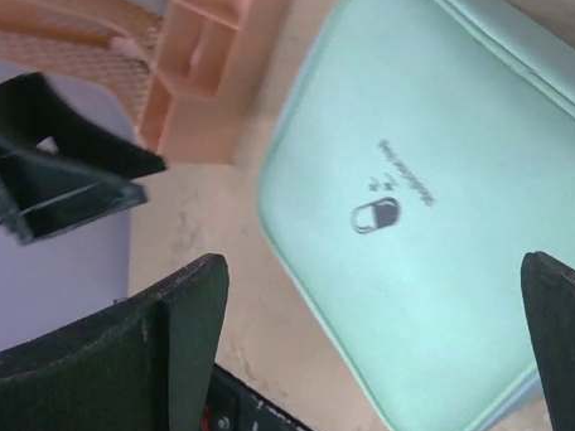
Estimate, in the real 3D scene, the distance from point (124,266) to point (467,303). Roughly is fine. Tell me briefly.
Straight line: 76 cm.
Figure out whether point (100,396) or point (545,214) is nearer the camera. Tell me briefly.
The closer one is point (100,396).
I want the one farther from the camera, point (182,371) or point (259,153). Tell me briefly.
I'd go with point (259,153).
Say whether point (124,266) sits closer to the lens than point (467,303) does. Yes or no?
No.
